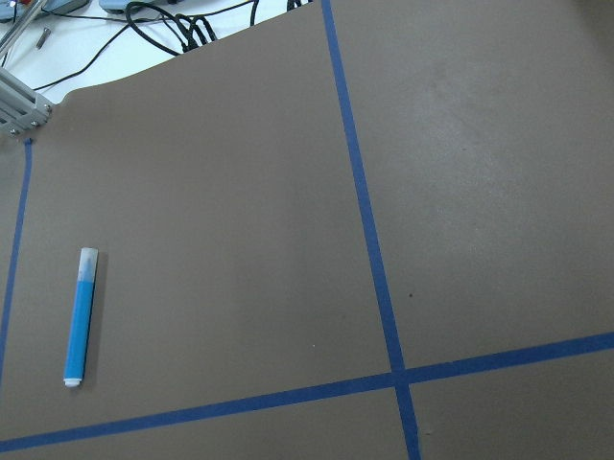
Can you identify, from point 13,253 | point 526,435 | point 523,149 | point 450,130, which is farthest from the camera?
point 13,253

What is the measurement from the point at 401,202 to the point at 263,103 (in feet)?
0.614

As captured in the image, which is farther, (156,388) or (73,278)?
(73,278)

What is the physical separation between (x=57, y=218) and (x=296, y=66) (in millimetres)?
316

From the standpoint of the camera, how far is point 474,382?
303 mm

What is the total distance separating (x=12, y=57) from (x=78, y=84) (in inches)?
8.83

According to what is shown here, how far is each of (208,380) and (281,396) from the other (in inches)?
2.63

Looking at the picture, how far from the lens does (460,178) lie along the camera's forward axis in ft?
1.180

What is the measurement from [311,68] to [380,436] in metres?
0.346

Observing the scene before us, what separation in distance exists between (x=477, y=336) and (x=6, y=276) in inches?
19.27

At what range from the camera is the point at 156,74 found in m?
0.530

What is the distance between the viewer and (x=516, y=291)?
1.034 feet

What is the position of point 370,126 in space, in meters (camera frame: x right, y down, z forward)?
(0.058, -0.093, 0.406)

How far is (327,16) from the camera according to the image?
0.473 metres

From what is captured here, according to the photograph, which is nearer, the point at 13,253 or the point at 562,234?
the point at 562,234

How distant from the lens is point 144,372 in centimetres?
39.1

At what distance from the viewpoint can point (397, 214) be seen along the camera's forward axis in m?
0.366

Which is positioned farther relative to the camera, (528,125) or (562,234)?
(528,125)

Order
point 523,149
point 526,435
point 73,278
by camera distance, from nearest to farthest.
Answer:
point 526,435
point 523,149
point 73,278

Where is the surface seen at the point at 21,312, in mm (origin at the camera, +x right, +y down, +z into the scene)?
(-300, 89, 463)

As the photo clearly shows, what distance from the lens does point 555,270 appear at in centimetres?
31.2

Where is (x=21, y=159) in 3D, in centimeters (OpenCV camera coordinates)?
(-36.0, -8.7, 55.7)

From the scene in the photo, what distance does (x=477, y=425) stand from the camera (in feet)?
0.963
